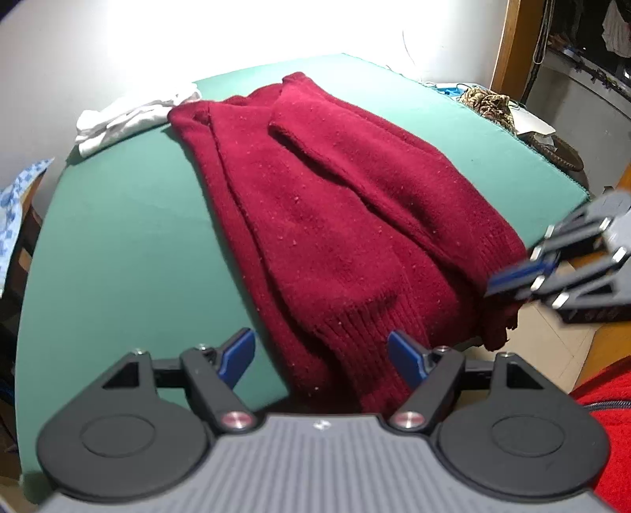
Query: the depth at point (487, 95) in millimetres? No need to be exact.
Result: 665 mm
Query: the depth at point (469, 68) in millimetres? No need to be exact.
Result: 1014 mm
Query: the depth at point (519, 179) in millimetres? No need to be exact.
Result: 331 mm
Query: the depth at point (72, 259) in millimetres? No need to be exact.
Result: 236 mm
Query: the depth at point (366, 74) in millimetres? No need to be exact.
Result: 593 mm
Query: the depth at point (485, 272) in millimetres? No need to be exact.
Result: 216 mm
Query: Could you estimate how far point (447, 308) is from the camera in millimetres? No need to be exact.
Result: 209 mm
